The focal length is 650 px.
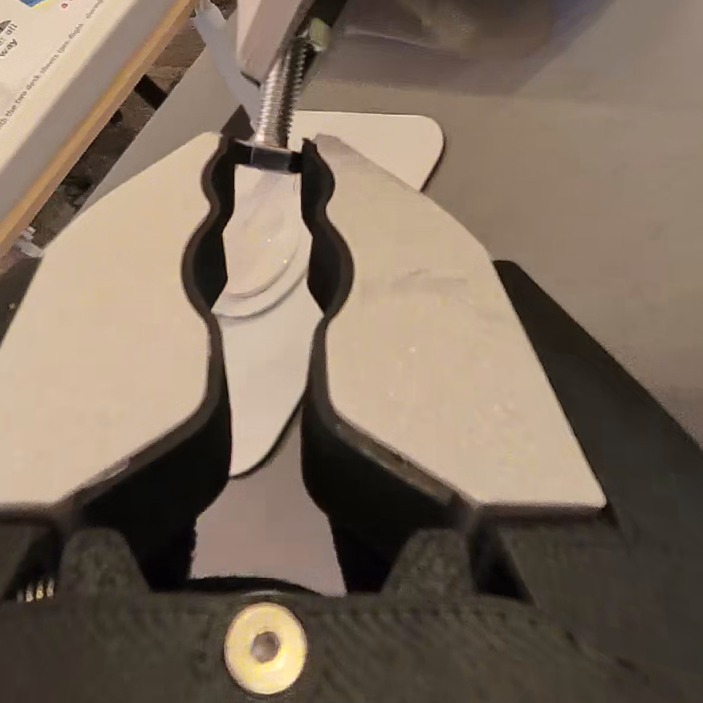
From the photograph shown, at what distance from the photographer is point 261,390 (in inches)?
13.55

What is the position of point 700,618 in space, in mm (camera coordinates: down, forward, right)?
(21, 66, 29)

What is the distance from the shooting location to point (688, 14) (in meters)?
0.299

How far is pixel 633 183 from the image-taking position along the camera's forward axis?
281 mm

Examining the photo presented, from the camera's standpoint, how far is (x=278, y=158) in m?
0.126

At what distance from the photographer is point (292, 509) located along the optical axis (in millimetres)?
308

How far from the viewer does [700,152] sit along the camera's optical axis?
0.271 metres

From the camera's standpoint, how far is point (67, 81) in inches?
8.76

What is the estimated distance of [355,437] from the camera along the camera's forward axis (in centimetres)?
7.4

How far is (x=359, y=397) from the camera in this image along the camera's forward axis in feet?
0.253
